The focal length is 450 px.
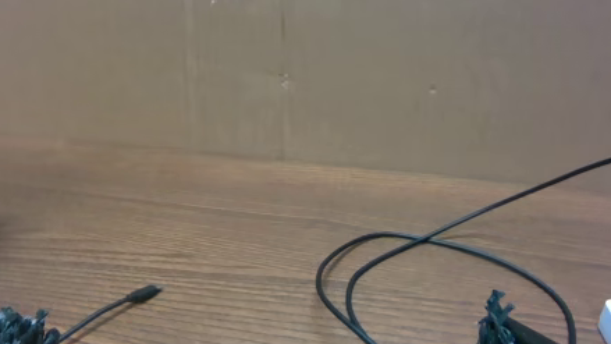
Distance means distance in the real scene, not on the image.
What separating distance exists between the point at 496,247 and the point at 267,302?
24.1 cm

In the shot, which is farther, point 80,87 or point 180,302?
point 80,87

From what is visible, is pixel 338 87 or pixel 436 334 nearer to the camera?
pixel 436 334

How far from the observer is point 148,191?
568 mm

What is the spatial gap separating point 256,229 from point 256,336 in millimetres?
159

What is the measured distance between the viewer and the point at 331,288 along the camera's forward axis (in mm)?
402

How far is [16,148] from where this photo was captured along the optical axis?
27.45 inches

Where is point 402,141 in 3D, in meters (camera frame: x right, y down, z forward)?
(0.129, -0.041, 0.622)

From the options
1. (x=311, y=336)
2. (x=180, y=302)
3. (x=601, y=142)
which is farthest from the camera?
(x=601, y=142)

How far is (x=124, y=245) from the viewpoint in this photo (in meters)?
0.454

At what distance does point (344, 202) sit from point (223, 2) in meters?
0.313

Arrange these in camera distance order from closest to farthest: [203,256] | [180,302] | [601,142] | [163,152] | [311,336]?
1. [311,336]
2. [180,302]
3. [203,256]
4. [601,142]
5. [163,152]

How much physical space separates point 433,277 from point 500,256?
81mm

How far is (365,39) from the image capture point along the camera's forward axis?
0.583 m

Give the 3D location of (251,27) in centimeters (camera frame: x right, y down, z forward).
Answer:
(-7.4, -19.6, 60.7)

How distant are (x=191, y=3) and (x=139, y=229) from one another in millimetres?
323

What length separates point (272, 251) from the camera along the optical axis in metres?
0.453

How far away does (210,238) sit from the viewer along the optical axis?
1.549ft

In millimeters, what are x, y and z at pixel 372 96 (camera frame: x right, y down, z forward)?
(87, -99, 609)

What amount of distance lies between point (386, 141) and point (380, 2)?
0.179 meters

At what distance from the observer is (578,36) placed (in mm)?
537

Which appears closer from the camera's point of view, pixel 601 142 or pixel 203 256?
pixel 203 256

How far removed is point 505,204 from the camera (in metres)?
0.555
